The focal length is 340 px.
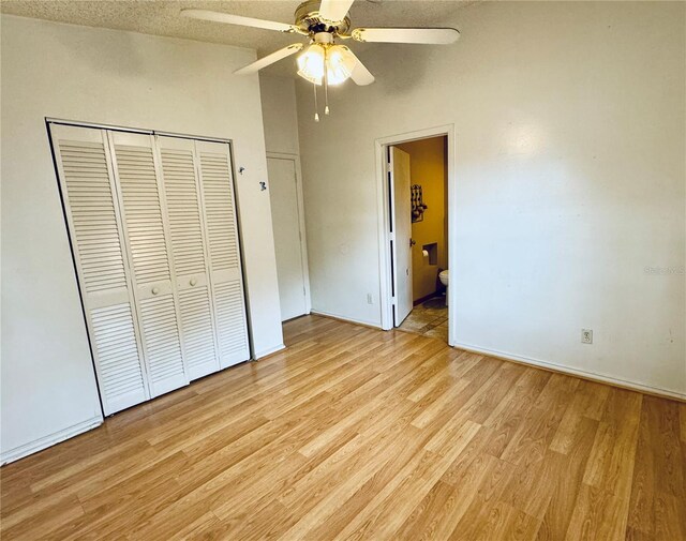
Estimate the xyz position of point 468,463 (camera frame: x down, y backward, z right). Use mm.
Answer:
(1028, -1798, 671)

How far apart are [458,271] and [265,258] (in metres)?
1.79

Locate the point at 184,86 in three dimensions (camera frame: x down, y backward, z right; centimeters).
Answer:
(-139, -255, -119)

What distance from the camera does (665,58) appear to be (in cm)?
203

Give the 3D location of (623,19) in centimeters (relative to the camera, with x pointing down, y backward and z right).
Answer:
(-157, -212, 176)

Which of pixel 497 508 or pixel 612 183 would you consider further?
pixel 612 183

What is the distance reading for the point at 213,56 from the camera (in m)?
2.66

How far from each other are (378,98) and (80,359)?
3.28m

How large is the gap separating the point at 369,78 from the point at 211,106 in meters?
1.34

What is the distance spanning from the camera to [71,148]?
2119 mm

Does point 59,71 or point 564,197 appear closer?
point 59,71

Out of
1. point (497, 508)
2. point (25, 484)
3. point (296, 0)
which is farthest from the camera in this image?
point (296, 0)

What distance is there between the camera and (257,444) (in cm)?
204

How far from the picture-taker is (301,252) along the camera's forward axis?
174 inches

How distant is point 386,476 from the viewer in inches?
68.4

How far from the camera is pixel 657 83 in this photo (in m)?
2.07

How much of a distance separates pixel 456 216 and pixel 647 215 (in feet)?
4.22

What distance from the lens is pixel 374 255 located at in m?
3.71

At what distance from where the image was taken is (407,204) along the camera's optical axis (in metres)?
4.09

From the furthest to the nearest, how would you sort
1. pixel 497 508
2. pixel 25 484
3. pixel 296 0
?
pixel 296 0 > pixel 25 484 > pixel 497 508

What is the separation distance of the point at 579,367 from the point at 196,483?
8.96 feet

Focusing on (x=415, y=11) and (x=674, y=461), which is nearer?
(x=674, y=461)

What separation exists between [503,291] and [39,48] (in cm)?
359
